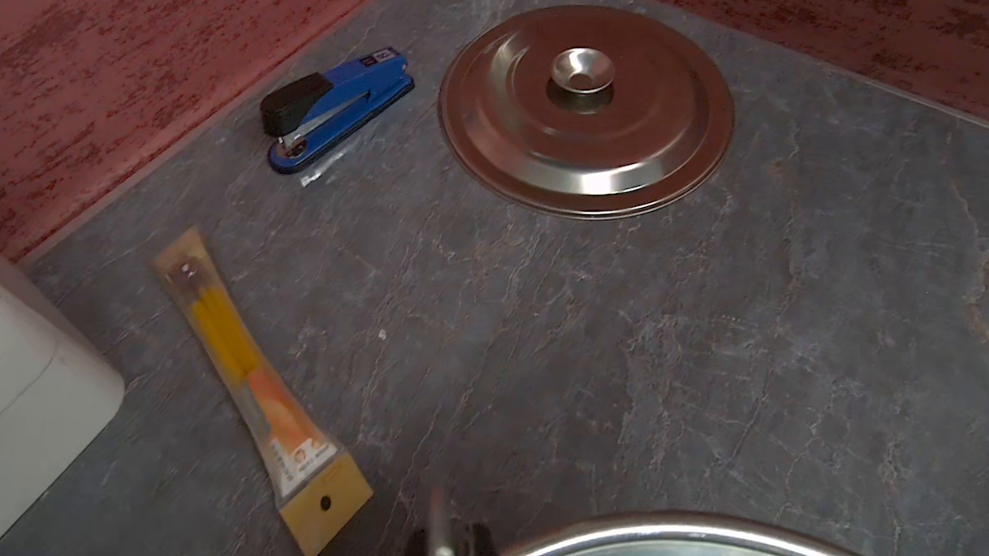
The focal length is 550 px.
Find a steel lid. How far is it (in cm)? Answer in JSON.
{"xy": [583, 99], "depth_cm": 47.8}
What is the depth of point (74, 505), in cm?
34.6
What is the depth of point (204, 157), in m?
0.51
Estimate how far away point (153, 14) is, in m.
0.48
